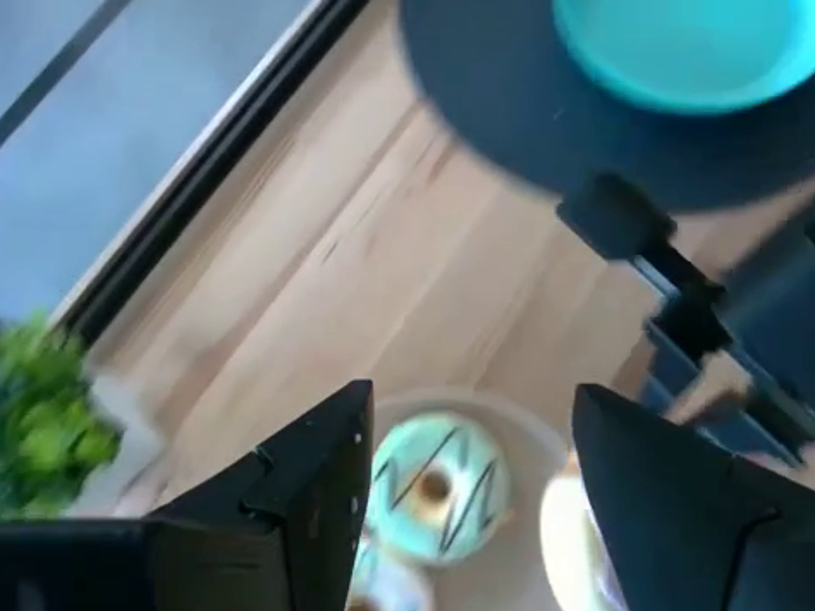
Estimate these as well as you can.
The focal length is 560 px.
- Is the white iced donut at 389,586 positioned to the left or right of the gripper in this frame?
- Hmm, left.
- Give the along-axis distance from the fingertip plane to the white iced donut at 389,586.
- 5.6in.
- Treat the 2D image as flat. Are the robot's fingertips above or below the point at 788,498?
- The robot's fingertips appear above the point at 788,498 in the 2D image.
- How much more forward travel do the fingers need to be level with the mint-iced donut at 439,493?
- 6.8in or so.
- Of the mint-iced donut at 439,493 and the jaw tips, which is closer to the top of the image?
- The jaw tips are nearer the top of the image than the mint-iced donut at 439,493.
